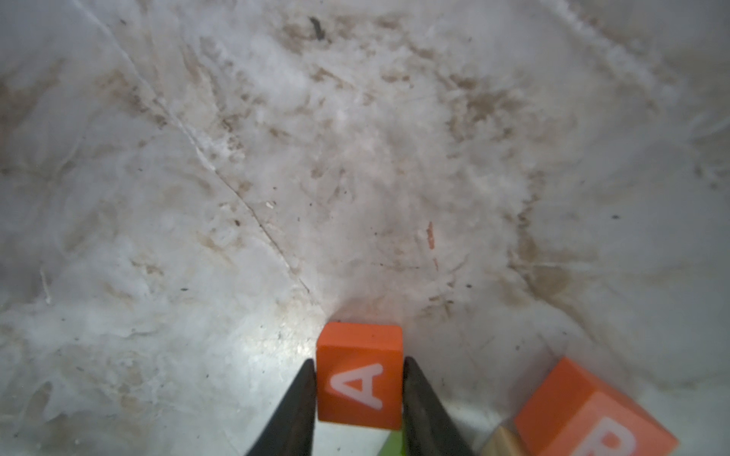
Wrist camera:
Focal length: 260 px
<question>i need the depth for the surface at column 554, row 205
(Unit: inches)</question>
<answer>about 3.4 in</answer>
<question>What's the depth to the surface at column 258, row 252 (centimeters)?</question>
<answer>about 10.3 cm</answer>
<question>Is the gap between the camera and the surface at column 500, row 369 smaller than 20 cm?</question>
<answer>yes</answer>
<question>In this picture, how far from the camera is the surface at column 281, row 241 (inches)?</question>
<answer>about 4.0 in</answer>
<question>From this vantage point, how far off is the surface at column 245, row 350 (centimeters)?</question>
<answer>about 10.9 cm</answer>
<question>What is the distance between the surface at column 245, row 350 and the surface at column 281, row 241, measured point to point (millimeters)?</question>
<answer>about 48 mm</answer>
